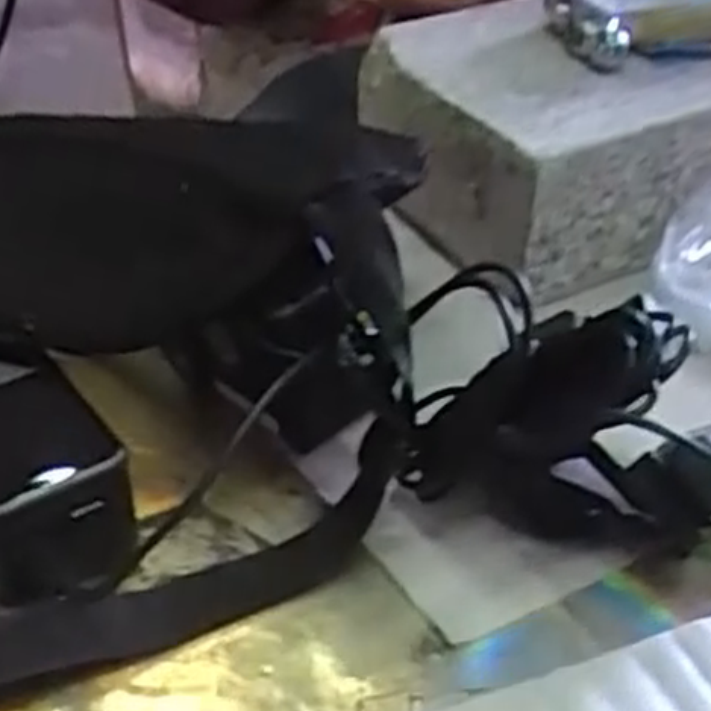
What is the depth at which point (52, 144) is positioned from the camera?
0.505 metres

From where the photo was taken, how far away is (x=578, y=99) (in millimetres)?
537

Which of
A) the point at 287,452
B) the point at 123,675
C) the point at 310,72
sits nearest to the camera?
the point at 123,675

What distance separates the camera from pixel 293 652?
392 millimetres

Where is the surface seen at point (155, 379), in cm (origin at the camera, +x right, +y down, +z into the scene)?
(-8.1, 1.0, 49.2)

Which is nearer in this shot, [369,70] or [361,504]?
[361,504]

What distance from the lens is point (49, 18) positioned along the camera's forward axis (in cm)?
241.3

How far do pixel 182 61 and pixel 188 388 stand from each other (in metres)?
0.618

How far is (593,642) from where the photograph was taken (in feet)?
1.293

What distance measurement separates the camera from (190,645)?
15.46 inches

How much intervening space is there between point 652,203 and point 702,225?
2.5cm

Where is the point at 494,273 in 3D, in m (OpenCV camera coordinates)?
(0.050, -0.029, 0.424)

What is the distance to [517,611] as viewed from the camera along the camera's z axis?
40.7 cm

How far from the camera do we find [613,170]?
52.0 cm

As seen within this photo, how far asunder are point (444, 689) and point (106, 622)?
4.43 inches

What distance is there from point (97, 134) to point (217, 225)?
3.66 inches

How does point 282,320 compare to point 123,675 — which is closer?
point 123,675

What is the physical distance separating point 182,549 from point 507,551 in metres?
0.117

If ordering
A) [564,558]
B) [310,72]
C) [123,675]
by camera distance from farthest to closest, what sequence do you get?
[310,72]
[564,558]
[123,675]

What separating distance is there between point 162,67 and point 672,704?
0.850m

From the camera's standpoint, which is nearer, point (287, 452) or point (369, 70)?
point (287, 452)

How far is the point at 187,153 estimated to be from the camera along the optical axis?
1.513ft

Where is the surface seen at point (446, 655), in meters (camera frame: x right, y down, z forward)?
(0.030, 0.100, 0.388)
